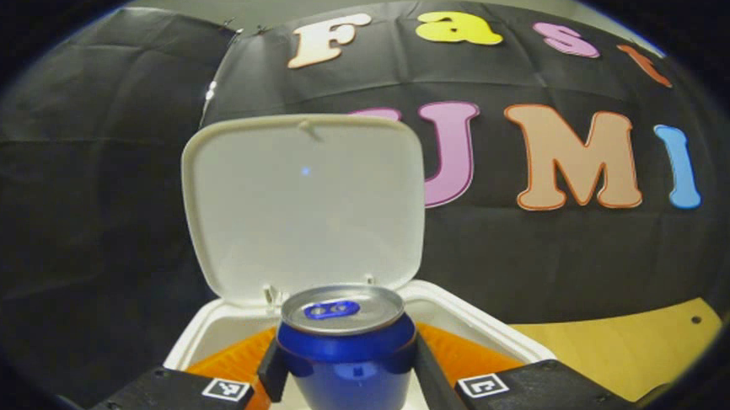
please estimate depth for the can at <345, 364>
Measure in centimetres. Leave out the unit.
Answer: 8.9
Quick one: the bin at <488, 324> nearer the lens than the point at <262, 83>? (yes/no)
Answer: yes
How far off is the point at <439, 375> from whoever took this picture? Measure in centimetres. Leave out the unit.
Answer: 8.0
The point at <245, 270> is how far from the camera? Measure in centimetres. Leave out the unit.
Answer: 19.4
